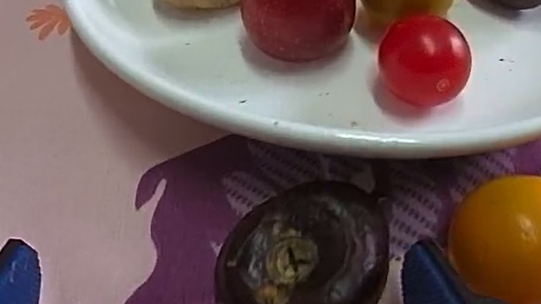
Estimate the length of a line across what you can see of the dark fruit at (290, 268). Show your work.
Actual size ≈ 4.2 cm
Edge pixels: (216, 268), (388, 268)
Size in pixels = 388 - 216 = 172 px
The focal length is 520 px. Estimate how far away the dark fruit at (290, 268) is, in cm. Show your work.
Distance = focal length * actual size / size in pixels = 520 * 4.2 / 172 = 12.7 cm
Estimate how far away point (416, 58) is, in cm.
14.2
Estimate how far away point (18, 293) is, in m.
0.10
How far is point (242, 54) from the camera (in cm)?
18.5
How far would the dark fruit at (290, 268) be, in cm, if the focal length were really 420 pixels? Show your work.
Distance = focal length * actual size / size in pixels = 420 * 4.2 / 172 = 10.3 cm
